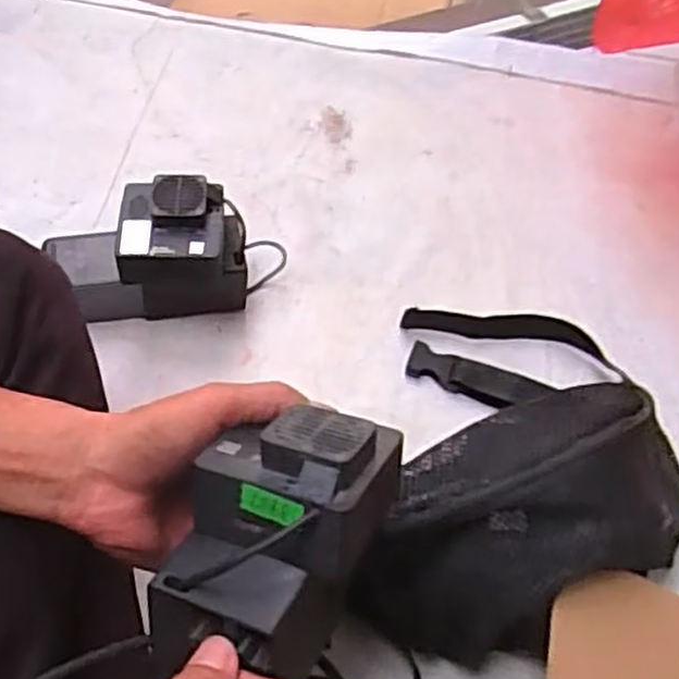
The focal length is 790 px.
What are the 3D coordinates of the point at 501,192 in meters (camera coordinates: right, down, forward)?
(0.139, -0.139, 0.752)

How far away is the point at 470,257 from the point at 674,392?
17.6 cm

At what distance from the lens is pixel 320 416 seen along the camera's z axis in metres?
0.366

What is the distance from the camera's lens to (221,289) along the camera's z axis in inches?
23.44

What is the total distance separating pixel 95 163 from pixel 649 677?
0.544 meters

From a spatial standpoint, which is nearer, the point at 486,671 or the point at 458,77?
the point at 486,671

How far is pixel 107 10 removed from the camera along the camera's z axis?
0.823 meters

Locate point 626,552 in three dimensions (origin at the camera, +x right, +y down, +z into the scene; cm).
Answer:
(14.9, 11.2, 49.3)

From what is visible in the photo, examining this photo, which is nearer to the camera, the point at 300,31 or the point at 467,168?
the point at 467,168

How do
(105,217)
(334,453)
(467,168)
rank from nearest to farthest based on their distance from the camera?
(334,453) < (105,217) < (467,168)

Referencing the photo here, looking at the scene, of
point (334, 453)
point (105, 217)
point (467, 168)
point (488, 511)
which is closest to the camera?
point (334, 453)

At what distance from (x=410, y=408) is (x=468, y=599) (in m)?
0.174

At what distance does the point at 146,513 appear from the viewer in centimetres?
36.4

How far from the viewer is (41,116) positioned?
0.697 m

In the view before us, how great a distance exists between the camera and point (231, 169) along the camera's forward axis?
0.713 meters

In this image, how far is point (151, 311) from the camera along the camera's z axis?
601 millimetres

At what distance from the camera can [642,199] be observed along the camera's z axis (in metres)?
0.774

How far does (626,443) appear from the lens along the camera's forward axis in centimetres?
50.1

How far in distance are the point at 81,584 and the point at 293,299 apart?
1.085ft

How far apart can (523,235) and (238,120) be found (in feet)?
0.914

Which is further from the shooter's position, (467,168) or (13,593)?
(467,168)

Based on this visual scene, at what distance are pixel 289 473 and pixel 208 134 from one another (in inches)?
18.72

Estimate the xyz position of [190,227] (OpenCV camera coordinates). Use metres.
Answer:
(-0.109, -0.082, 0.554)
